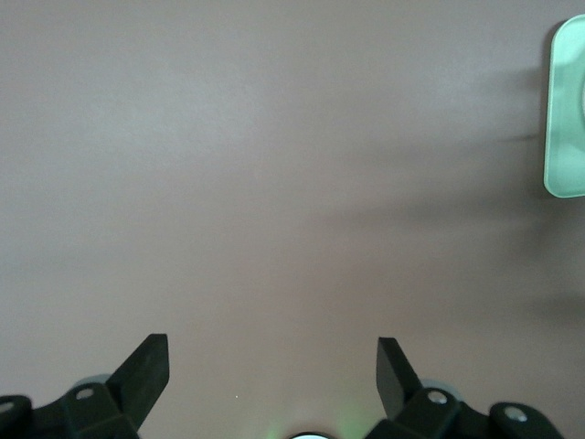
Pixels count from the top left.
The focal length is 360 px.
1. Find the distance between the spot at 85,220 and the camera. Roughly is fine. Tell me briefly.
About 23 inches from the camera.
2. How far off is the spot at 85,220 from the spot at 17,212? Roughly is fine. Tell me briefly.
Approximately 4 inches.
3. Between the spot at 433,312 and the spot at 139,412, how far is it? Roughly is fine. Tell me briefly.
They're about 23 inches apart.
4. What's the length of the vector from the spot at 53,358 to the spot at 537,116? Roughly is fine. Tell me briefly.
Roughly 37 inches.
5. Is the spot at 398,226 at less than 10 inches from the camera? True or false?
false
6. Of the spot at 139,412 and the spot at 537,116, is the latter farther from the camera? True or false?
true
